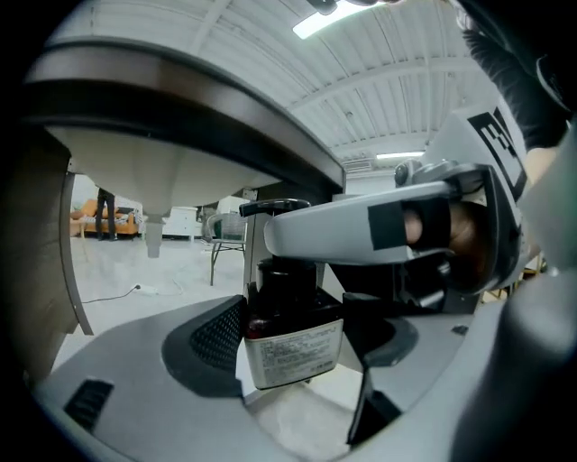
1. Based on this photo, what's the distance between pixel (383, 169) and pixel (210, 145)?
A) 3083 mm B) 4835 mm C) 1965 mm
B)
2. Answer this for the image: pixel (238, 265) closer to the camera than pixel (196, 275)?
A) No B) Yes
A)
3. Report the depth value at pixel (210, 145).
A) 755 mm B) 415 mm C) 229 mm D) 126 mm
D)
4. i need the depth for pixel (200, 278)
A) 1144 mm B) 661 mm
A)
